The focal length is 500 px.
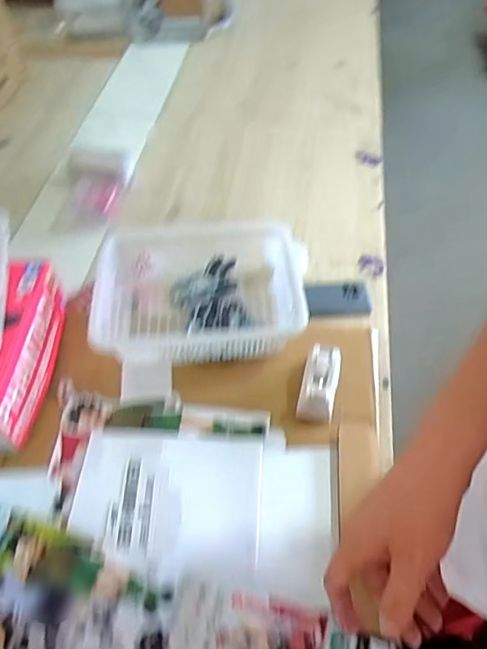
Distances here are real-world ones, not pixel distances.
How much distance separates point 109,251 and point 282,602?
66.2 cm

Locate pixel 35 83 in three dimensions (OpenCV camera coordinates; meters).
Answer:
(-0.597, -0.691, 1.424)

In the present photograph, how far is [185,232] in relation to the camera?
36.82 inches

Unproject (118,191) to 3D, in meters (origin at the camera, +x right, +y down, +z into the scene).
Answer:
(-0.290, -0.308, 1.150)

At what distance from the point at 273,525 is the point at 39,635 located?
0.319 metres

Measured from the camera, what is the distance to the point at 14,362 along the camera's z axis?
0.766 metres

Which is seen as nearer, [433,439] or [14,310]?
[433,439]

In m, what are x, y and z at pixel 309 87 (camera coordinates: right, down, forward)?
(0.215, -0.770, 1.615)

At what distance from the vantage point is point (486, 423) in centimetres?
35.5

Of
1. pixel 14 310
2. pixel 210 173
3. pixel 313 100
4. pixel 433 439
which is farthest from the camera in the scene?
pixel 313 100

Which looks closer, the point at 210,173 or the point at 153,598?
the point at 153,598

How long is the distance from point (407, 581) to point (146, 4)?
6.361ft

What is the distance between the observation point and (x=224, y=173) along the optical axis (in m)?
1.200

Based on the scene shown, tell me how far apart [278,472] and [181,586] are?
0.664 ft

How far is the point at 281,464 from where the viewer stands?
2.444 feet

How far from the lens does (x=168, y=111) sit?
61.20 inches

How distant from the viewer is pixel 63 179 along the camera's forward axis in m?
1.125

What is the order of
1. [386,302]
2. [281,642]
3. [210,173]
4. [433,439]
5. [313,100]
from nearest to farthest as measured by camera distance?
[433,439] < [281,642] < [386,302] < [210,173] < [313,100]

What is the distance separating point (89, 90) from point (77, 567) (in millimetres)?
1373

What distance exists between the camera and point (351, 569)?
383mm

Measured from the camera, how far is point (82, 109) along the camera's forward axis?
59.05 inches

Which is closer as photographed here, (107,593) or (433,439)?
(433,439)

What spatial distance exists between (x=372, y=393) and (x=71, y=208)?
29.75 inches
